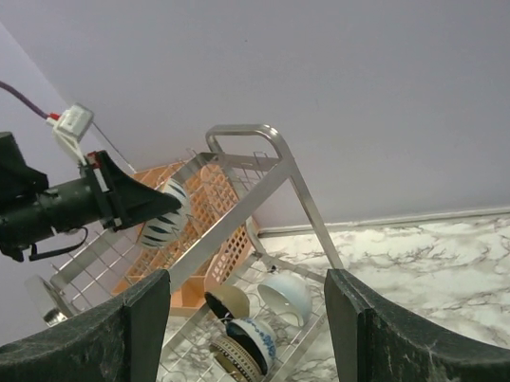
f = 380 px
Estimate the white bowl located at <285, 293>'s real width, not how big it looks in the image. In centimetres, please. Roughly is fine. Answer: 10 cm
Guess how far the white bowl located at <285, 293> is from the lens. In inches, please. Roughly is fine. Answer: 27 in
